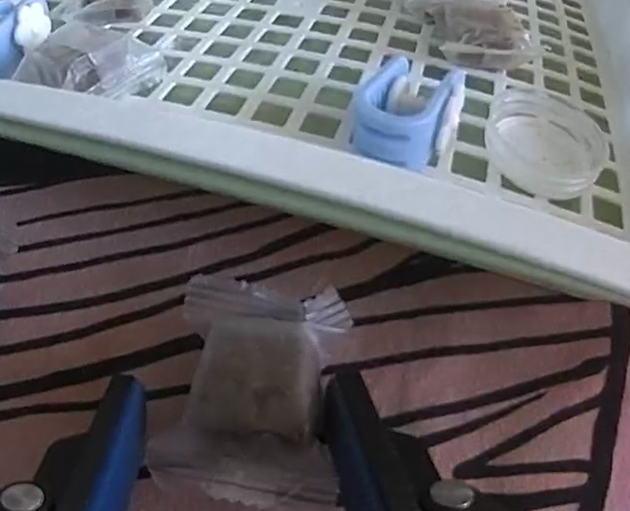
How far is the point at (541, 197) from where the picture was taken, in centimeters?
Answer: 16.0 cm
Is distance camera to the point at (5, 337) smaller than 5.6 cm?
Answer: No
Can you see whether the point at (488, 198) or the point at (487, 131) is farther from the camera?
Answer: The point at (487, 131)
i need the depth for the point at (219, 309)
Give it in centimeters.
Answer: 13.1 cm
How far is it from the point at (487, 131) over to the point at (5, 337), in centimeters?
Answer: 15.2 cm
